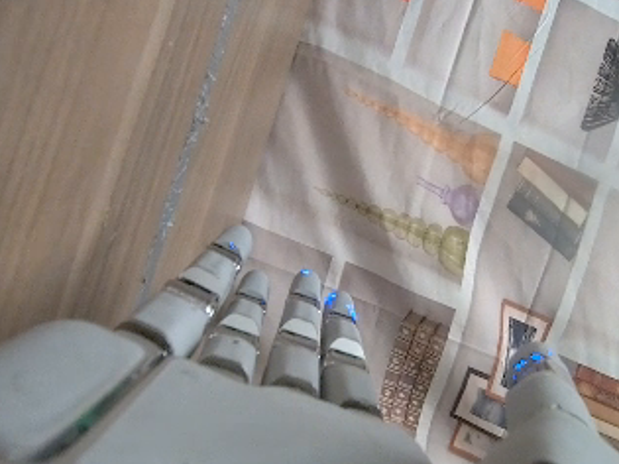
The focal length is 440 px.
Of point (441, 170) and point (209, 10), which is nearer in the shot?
point (209, 10)

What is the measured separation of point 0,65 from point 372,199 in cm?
42.8

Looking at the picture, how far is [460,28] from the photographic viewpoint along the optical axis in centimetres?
53.7

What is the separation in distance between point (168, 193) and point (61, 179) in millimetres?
101

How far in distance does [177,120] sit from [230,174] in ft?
0.496

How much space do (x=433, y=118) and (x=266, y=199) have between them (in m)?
0.217

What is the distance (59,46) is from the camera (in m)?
0.139

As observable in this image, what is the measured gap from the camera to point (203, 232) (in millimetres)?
362

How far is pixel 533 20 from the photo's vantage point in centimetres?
53.7

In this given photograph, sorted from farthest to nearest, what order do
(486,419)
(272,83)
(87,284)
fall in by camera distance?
(486,419) > (272,83) > (87,284)

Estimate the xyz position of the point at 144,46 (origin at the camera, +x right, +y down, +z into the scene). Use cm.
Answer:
(-6.3, -6.6, 18.7)

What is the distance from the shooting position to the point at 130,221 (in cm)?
21.9

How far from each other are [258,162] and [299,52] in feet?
0.429

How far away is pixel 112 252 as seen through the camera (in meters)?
0.208

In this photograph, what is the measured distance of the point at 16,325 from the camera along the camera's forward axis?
0.153 metres

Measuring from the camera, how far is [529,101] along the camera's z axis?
531 millimetres

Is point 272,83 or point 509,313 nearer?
point 272,83

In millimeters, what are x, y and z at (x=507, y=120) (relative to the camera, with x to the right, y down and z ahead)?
(243, -123, 529)

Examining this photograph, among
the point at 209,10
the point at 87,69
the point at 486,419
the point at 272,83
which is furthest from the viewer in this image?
the point at 486,419

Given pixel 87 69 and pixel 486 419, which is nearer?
pixel 87 69

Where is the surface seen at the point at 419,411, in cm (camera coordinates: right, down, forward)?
(13.8, 20.8, 52.0)

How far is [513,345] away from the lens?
1.681 ft

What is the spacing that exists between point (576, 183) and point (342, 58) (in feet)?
1.044
